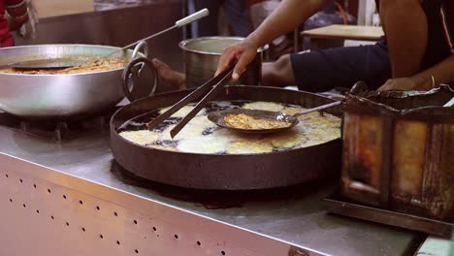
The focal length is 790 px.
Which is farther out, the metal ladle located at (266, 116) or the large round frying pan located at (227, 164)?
the metal ladle
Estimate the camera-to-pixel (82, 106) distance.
around 2.25 m
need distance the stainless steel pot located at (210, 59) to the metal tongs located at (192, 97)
around 0.52 m
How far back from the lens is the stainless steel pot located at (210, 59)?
around 2.55 m
